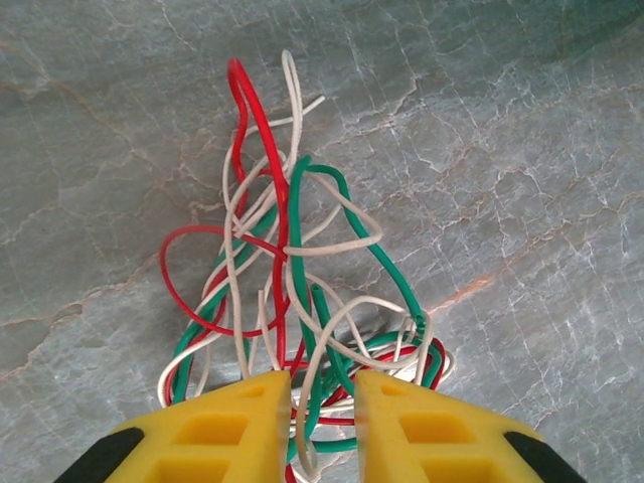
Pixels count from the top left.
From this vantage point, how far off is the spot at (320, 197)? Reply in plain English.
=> 16.2 centimetres, roughly.
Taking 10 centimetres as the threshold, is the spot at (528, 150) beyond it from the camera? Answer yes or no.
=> Yes
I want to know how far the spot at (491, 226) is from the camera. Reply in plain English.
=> I'd say 18.3 centimetres.
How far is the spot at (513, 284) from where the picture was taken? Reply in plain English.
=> 18.8 centimetres from the camera.
